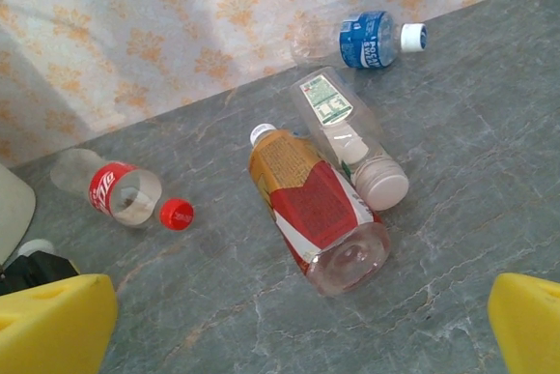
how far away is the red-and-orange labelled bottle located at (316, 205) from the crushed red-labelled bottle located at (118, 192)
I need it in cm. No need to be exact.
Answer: approximately 23 centimetres
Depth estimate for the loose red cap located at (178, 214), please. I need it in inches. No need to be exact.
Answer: approximately 14 inches
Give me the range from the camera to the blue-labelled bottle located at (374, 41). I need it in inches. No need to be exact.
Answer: approximately 16 inches
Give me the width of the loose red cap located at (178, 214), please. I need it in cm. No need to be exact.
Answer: approximately 3 centimetres
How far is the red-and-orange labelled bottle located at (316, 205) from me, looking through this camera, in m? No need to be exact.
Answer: approximately 0.27 metres
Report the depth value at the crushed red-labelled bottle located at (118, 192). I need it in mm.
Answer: approximately 387 millimetres
